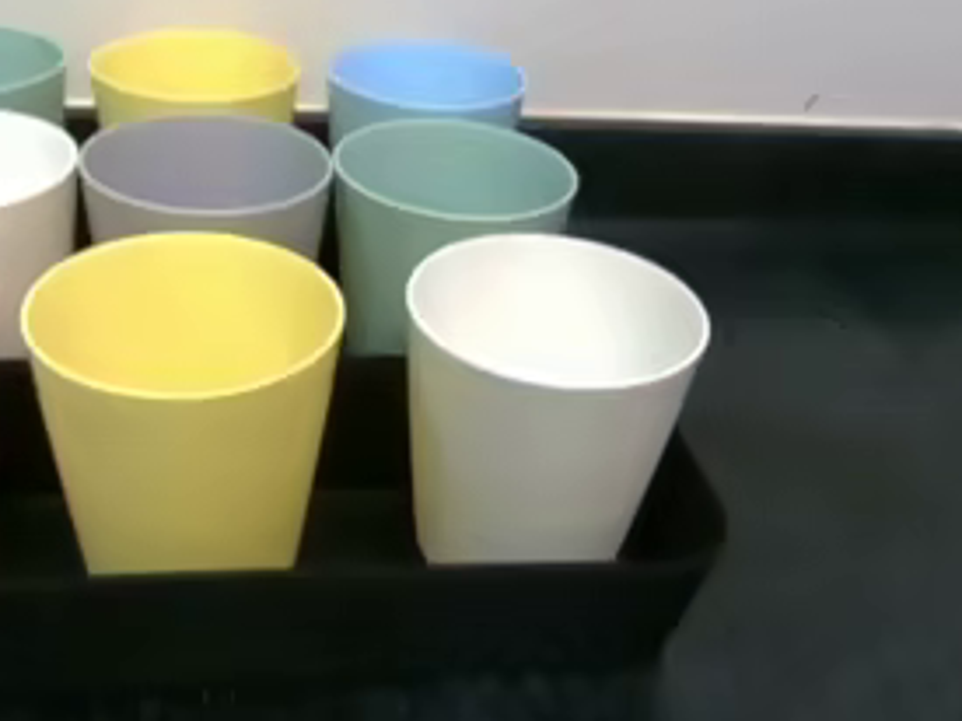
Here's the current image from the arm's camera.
Measure the width of the yellow cup located at column 183, row 323 from the image. Measure in millimeters. No need to be exact.
63
